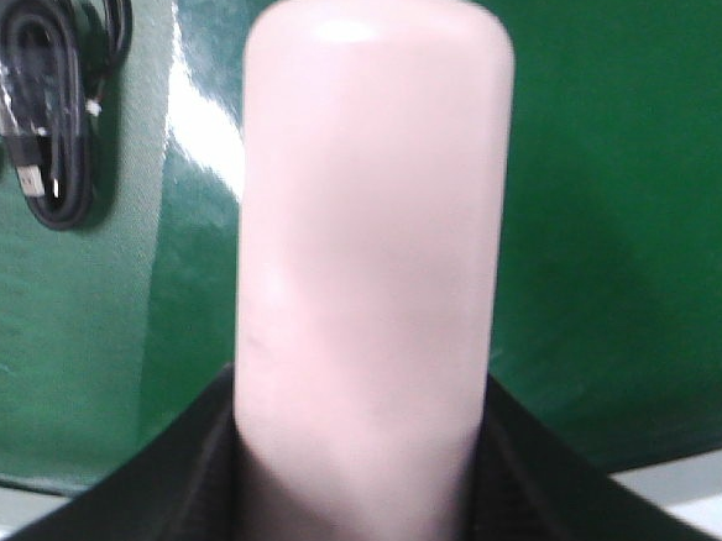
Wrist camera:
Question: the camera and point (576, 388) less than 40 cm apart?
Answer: Yes.

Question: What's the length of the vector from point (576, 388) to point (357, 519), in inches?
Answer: Approximately 8.9 in.

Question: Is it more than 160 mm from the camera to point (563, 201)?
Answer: Yes.

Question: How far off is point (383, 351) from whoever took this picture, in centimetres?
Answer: Somewhere near 8.9 cm.

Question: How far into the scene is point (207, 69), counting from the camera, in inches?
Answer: Close to 10.9 in.

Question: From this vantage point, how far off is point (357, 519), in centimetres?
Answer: Approximately 9.2 cm.

